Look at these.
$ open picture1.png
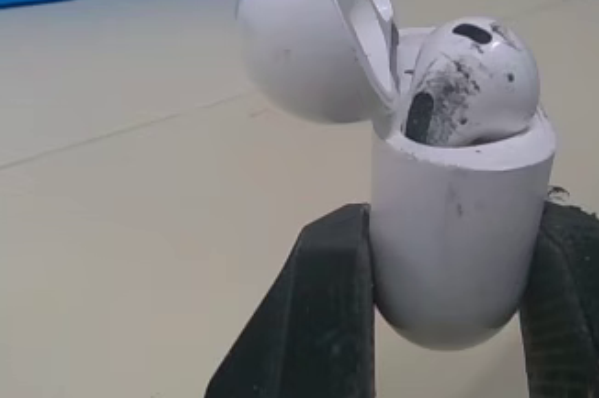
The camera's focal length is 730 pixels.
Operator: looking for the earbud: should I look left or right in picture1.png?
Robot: Right.
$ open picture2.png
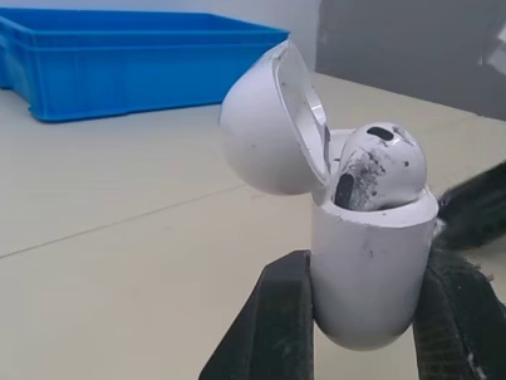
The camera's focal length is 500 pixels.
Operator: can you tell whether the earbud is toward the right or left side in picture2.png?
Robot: Right.
